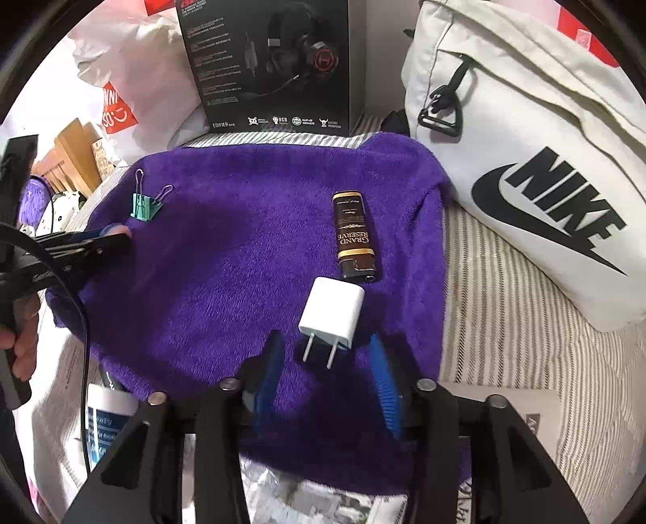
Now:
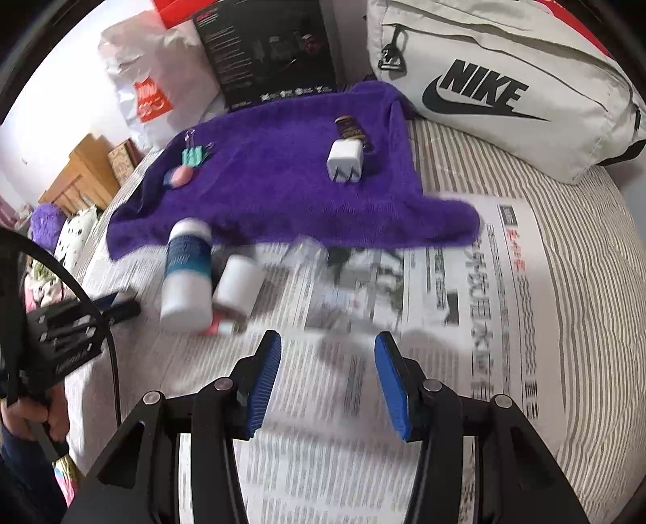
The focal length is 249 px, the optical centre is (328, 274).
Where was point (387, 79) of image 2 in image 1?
[426, 140]
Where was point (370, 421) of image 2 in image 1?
out of view
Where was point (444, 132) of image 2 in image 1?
[487, 239]
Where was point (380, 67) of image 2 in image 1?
[420, 120]
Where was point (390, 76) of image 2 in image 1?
[431, 137]
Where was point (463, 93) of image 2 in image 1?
[538, 202]
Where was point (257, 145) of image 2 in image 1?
[218, 213]
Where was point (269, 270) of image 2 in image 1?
hidden
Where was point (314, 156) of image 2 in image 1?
[288, 272]
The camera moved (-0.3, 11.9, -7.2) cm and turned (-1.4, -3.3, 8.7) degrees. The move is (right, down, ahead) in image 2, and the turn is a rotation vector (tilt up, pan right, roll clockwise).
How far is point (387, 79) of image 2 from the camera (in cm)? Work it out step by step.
Same point in image 1: (426, 140)
Lens distortion: too large to triangulate
Estimated depth: about 23.1 cm
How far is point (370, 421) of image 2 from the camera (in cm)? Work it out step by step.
Same point in image 1: out of view, so can't triangulate
Estimated depth: about 11.7 cm
